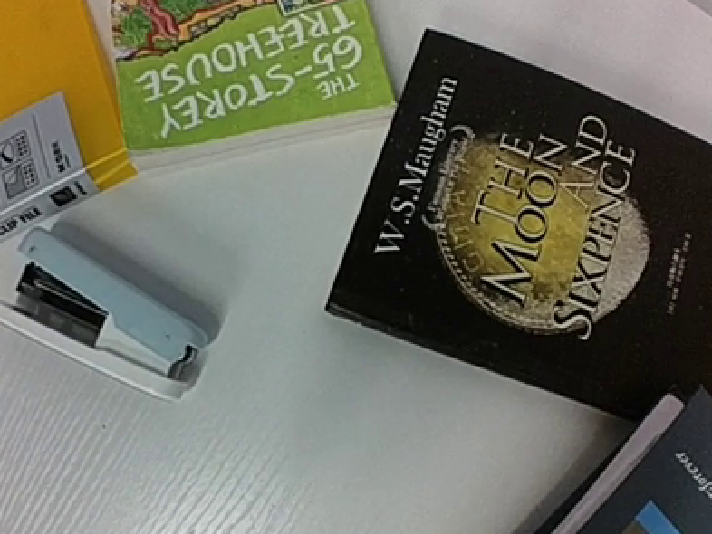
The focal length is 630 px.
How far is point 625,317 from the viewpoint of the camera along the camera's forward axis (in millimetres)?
282

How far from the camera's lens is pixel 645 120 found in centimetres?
30.0

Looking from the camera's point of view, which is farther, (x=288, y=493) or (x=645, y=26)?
(x=645, y=26)

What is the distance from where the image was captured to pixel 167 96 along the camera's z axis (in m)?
0.30

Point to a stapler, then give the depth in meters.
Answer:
(104,312), 0.278 meters

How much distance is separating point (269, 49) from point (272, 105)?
3.2 centimetres

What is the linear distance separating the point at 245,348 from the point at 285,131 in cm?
10.8

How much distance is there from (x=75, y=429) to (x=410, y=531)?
0.17 meters

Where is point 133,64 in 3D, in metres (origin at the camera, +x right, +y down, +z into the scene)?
(-0.115, -0.108, 0.302)

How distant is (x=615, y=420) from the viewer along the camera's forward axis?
29.1 cm

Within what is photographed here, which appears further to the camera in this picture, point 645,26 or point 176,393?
point 645,26

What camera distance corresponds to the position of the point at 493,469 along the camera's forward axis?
286 mm

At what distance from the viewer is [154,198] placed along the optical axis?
30.4 centimetres

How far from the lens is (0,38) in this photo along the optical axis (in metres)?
0.32

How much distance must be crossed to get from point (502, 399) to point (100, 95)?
0.856 feet

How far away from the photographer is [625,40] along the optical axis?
1.085ft

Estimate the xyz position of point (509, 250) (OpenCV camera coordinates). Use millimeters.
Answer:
(72, -8, 286)

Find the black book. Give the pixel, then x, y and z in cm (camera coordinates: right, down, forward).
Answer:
(553, 225), at (9.4, -2.0, 28.8)
